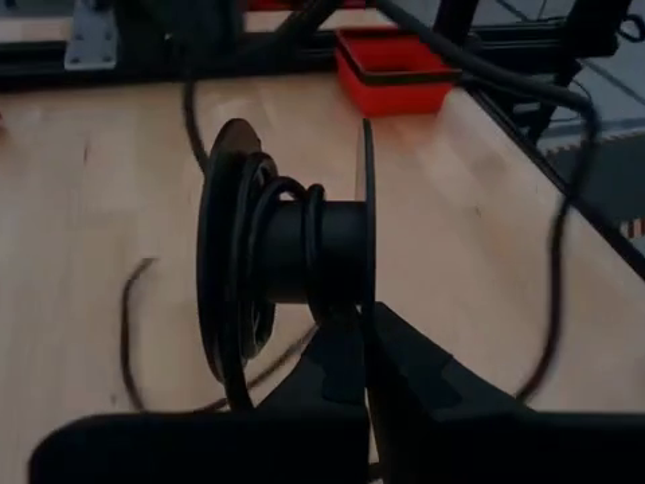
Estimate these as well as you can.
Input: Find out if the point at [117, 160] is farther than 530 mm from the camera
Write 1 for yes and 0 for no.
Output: 0
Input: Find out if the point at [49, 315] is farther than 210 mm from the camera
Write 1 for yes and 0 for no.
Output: 1
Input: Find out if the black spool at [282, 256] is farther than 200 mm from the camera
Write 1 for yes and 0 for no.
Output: 0
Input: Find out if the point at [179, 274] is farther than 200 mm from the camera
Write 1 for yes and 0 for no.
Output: 1
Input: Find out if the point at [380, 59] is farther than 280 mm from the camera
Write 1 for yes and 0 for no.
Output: 1
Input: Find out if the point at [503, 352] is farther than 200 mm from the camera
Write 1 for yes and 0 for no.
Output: 1
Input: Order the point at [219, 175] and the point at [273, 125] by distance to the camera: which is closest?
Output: the point at [219, 175]
